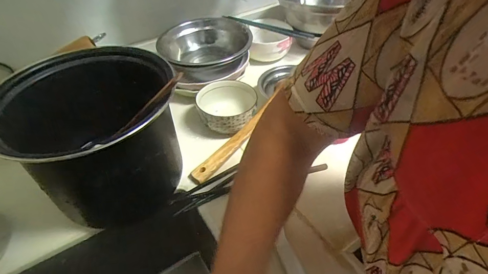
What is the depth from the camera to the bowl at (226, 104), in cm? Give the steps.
Edges: (195, 106), (257, 106)
True size across the line of sight ~ 11.0 cm
Size in the image = 257 - 195 = 62 px
Focal length ~ 290 px
Depth = focal length * true size / size in the image = 290 * 11.0 / 62 = 51.5 cm
